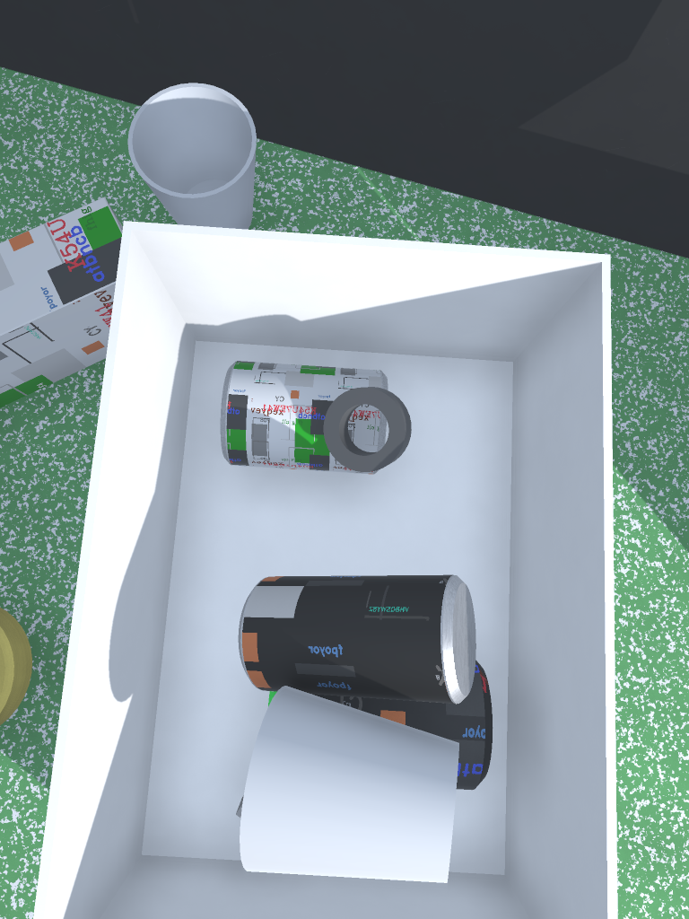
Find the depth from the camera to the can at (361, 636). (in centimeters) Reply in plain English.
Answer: Relative to the camera, the can at (361, 636) sits at a depth of 32.8 cm.
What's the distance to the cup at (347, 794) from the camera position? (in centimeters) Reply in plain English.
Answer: The cup at (347, 794) appears at a camera distance of 28.9 cm.
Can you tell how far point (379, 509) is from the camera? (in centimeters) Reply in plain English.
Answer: In this image, the depth of point (379, 509) is roughly 48.5 cm.
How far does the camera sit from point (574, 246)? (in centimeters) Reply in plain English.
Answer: The camera is separated from point (574, 246) by 52.9 cm.
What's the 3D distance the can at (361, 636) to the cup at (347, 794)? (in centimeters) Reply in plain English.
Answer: Taking depth into account, the can at (361, 636) and the cup at (347, 794) are 7.2 cm apart.
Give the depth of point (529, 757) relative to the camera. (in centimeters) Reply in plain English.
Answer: Judging by eye, point (529, 757) is 40.7 cm from the camera.
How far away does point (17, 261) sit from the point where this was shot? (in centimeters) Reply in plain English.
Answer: From the lens, point (17, 261) is about 41.4 cm away.
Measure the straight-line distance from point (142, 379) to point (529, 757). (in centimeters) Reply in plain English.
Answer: The distance from point (142, 379) to point (529, 757) is 33.6 cm.
